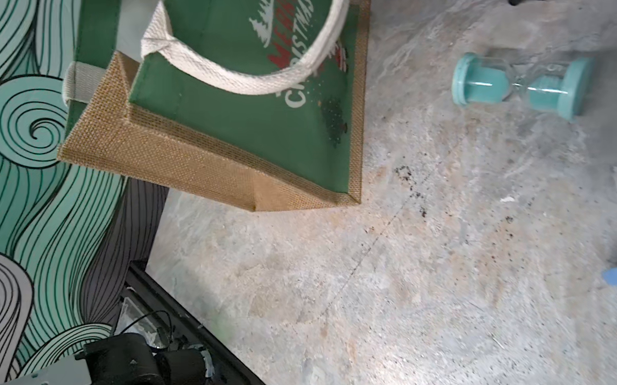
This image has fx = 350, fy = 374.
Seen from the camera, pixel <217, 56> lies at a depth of 27 cm.
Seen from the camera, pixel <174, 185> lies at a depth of 39 cm.
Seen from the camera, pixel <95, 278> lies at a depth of 70 cm.
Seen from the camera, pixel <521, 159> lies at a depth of 29 cm.
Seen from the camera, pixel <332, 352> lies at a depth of 38 cm.
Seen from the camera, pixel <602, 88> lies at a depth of 27 cm.
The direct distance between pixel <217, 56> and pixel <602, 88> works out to 31 cm.
